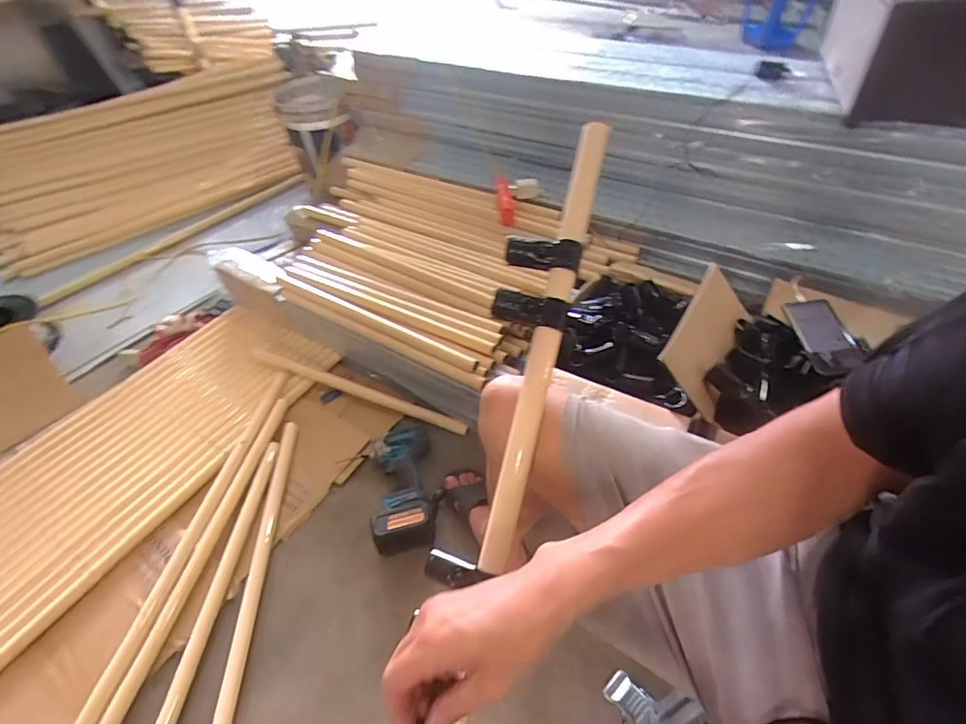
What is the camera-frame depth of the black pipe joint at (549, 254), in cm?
53.8
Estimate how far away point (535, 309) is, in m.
0.508
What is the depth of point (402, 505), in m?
0.961
